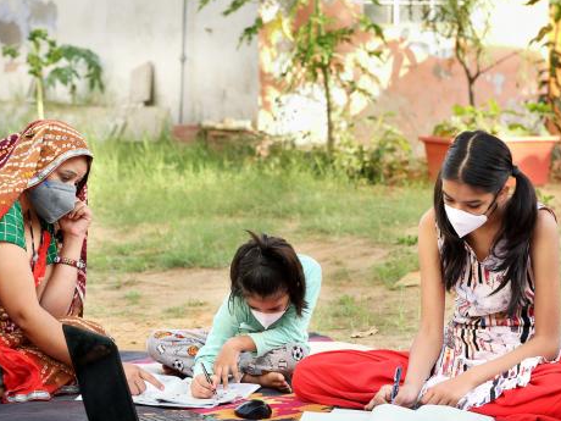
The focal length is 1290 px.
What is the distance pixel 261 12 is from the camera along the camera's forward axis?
35.7 ft

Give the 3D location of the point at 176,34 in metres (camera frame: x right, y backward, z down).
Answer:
(-0.98, -12.01, -1.65)

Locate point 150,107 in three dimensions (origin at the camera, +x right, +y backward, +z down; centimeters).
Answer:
(-123, -1214, -97)

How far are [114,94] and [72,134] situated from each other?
807 centimetres

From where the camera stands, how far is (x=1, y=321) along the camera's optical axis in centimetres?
459

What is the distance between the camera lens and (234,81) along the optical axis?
446 inches

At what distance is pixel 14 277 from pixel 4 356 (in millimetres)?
285

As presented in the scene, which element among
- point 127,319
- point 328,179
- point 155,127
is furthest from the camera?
point 155,127

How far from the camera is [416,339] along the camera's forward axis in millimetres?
4255

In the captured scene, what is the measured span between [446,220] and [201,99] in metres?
7.76

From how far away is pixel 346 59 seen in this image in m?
11.2

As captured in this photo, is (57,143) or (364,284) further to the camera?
(364,284)

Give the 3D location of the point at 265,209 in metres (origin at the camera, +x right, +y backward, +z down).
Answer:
(-0.11, -8.97, -0.01)

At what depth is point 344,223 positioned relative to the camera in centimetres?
850

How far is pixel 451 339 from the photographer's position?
4.33 meters

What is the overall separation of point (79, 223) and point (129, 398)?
4.06 feet

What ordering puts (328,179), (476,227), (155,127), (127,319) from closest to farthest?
(476,227), (127,319), (328,179), (155,127)

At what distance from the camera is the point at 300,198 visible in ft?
30.4

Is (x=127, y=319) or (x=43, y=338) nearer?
(x=43, y=338)

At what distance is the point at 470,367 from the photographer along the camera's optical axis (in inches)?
165

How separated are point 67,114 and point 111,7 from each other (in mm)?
1144

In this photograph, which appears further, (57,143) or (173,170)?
(173,170)

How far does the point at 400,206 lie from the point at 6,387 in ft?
16.2
